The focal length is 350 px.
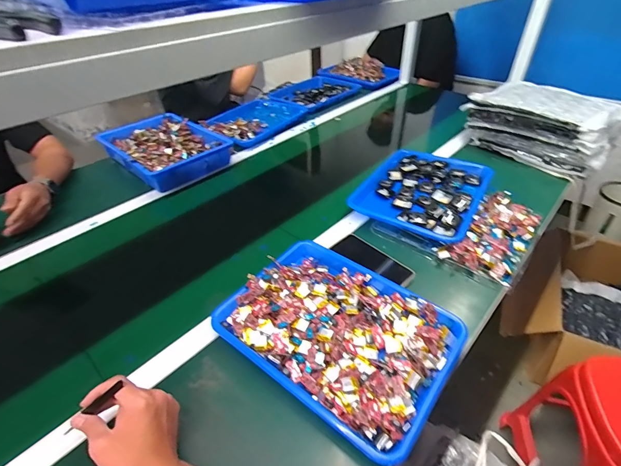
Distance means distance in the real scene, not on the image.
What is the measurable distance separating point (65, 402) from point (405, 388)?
1.468 ft

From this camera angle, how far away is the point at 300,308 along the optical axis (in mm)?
543

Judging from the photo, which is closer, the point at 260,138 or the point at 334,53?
the point at 260,138

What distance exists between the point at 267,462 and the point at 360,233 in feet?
1.491

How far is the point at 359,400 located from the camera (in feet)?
1.455

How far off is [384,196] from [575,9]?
1.207 meters

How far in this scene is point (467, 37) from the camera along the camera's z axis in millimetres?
1705

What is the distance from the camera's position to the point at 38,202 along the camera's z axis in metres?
0.742

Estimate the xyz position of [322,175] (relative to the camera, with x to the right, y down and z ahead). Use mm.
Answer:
(80, -376, 2286)

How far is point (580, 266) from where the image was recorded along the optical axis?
1.356m

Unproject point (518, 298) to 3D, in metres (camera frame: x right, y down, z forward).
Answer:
(0.733, 0.229, 1.222)

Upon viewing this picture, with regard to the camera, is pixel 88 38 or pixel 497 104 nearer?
pixel 88 38

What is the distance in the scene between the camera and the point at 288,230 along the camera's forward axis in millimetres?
737

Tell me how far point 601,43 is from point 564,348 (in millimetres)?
1172

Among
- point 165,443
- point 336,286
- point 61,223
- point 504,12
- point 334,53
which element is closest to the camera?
point 165,443

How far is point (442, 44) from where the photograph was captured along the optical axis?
4.796 feet

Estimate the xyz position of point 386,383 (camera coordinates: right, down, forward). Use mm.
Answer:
(104, 202, 471)

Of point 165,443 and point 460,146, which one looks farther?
point 460,146

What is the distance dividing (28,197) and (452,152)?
103.8 cm

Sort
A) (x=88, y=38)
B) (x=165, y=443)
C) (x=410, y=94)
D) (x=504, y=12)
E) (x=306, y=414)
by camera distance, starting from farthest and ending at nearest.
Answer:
(x=504, y=12) → (x=410, y=94) → (x=306, y=414) → (x=165, y=443) → (x=88, y=38)

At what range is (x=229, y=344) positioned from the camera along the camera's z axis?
526 millimetres

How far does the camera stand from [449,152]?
39.15 inches

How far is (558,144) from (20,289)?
120.3 cm
